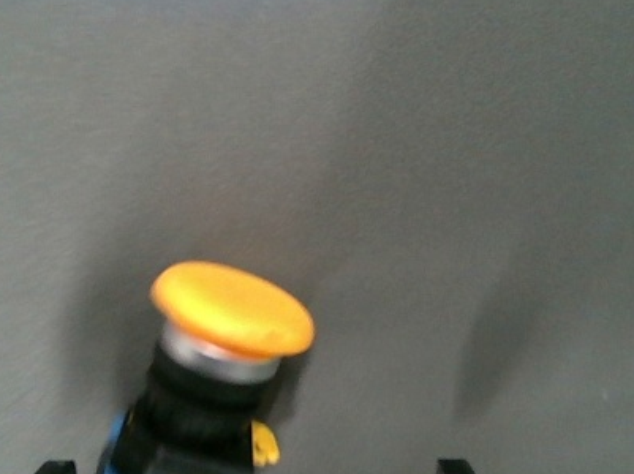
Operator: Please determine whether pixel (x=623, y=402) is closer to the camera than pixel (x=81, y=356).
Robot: No.
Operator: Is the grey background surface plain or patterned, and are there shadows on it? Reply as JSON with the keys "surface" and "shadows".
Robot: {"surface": "plain", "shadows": true}
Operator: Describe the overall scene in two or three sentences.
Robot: A rounded yellow-orange cap sits on a silver collar and a black body, rising from the lower left of a slightly blurry view. Behind it is a plain grey surface with soft shadows. Small dark shapes poke in along the bottom edge.
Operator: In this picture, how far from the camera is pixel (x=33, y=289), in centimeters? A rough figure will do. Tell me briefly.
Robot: The depth of pixel (x=33, y=289) is 15 centimetres.
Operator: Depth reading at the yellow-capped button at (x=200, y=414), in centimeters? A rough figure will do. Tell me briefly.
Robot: The distance from the camera to the yellow-capped button at (x=200, y=414) is 14 centimetres.
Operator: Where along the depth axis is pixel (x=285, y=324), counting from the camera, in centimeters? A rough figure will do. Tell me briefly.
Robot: The range from the camera to pixel (x=285, y=324) is 14 centimetres.
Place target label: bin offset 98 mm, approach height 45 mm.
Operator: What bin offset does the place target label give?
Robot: The bin offset is 98 mm.
